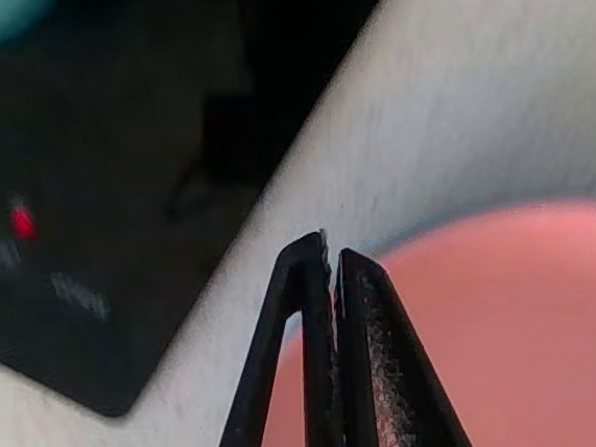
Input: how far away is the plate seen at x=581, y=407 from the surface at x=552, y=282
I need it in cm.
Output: That's roughly 5.3cm.
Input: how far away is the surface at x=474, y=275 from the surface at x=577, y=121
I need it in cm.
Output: That's roughly 5.9cm.
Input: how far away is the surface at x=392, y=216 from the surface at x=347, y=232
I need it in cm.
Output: That's roughly 1.7cm.
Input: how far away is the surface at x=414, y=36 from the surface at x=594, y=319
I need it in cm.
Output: That's roughly 11.2cm.
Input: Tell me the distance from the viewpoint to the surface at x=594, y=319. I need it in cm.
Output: It's 23.5cm away.
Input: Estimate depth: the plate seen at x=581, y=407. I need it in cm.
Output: That's 24.7cm.
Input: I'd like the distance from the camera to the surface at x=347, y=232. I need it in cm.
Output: I'd estimate 24.0cm.
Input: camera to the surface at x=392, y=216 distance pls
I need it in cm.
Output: Close to 23.9cm.
